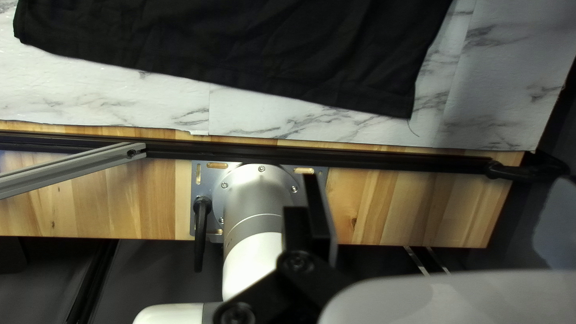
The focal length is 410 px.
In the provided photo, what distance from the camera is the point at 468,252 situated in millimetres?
687

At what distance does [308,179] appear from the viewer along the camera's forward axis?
14.0 centimetres

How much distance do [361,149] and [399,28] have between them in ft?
0.520

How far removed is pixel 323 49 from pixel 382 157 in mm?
171

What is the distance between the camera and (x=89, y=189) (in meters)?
0.534

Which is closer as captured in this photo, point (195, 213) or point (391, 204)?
point (195, 213)

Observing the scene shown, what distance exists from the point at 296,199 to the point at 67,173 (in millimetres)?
257

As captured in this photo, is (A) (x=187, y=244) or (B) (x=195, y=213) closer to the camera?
(B) (x=195, y=213)

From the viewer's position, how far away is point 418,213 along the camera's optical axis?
2.061ft

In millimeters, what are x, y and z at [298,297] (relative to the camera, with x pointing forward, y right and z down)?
(99, 3, 33)

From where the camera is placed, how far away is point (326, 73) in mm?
507

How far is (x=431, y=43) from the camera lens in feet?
1.673

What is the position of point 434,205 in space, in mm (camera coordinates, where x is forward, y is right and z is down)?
(626, 220, 66)

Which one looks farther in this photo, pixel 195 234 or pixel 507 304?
pixel 195 234

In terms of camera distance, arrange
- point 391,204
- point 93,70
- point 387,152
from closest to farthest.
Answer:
point 93,70
point 387,152
point 391,204

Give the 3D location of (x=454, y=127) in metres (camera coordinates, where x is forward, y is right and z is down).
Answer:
(0.568, 0.224, -0.047)

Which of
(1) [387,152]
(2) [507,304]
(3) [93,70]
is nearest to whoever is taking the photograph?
(2) [507,304]

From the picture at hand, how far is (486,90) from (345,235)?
0.905 ft

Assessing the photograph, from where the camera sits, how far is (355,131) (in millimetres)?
549

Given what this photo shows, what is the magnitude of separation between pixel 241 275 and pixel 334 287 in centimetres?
31.0

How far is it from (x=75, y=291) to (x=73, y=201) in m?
0.481

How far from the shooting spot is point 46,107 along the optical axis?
0.476 metres

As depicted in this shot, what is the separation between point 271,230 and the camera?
40.7 centimetres
